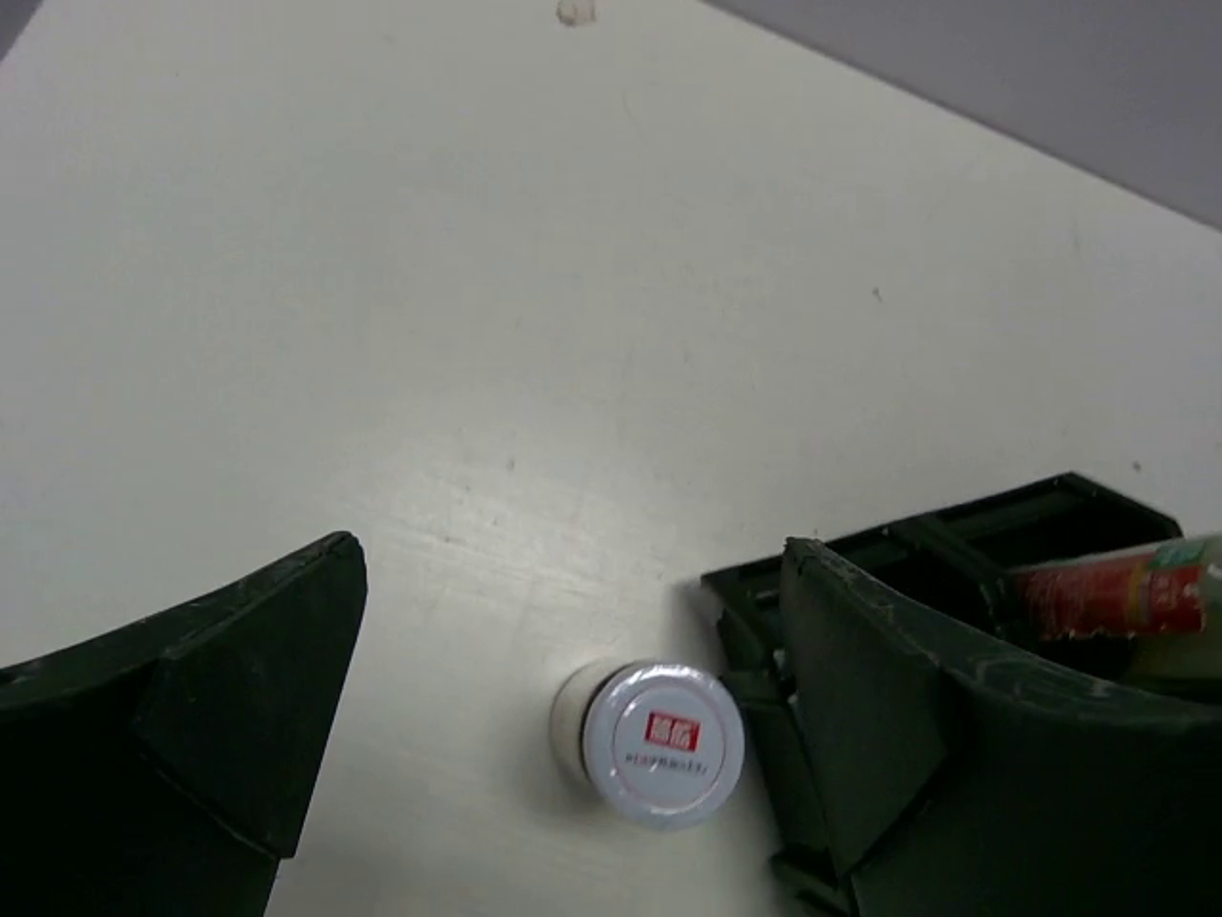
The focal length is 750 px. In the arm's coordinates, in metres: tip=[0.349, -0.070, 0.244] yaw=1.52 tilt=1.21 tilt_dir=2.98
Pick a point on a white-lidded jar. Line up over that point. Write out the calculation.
White-lidded jar: at (646, 734)
Going straight down, the gripper lands at: (464, 641)
Gap right in the image ≈ 0.061 m
Gap up in the image ≈ -0.040 m
Image right, in the arm's axes = (cos(yaw), sin(yaw)) = (cos(1.52), sin(1.52)) = (0.051, 0.999)
Image up, in the arm's axes = (-sin(yaw), cos(yaw)) = (-0.999, 0.051)
Move = gap right × image right + gap up × image up = 0.061 × (0.051, 0.999) + (-0.040) × (-0.999, 0.051) = (0.043, 0.059) m
Goal = tip + move = (0.349, -0.070) + (0.043, 0.059) = (0.392, -0.011) m
Distance to move = √(0.043² + 0.059²) = 0.073 m
Lined up already (within 0.02 m)? 0.073 ≥ 0.02, so no
